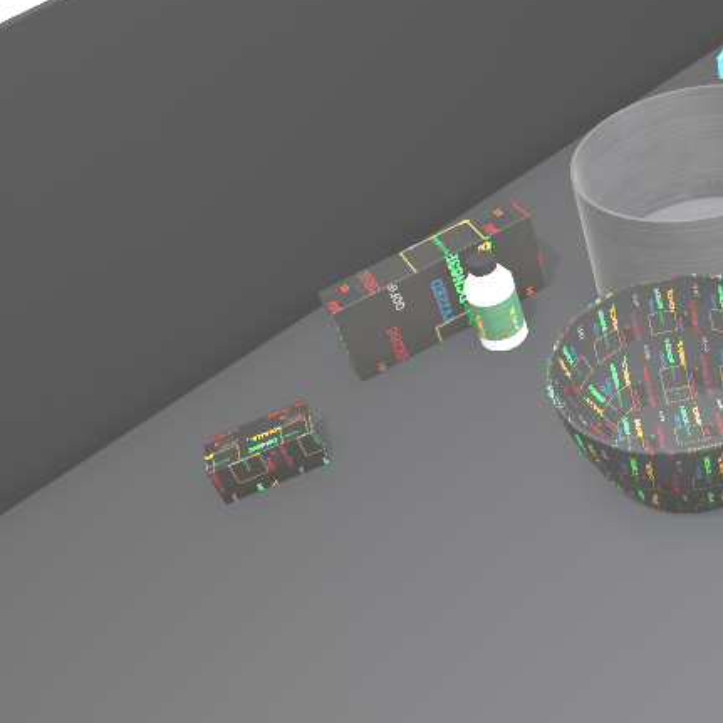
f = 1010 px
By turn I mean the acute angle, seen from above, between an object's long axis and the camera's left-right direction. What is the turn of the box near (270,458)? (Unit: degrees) approximately 12°
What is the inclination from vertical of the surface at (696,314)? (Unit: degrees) approximately 13°
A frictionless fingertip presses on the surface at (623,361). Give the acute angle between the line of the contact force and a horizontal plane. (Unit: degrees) approximately 19°
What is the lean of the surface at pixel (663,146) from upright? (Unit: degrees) approximately 0°
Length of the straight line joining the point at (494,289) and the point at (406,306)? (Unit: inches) approximately 4 in
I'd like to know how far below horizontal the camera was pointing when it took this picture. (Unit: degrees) approximately 38°
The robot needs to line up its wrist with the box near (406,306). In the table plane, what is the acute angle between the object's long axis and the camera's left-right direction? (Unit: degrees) approximately 21°
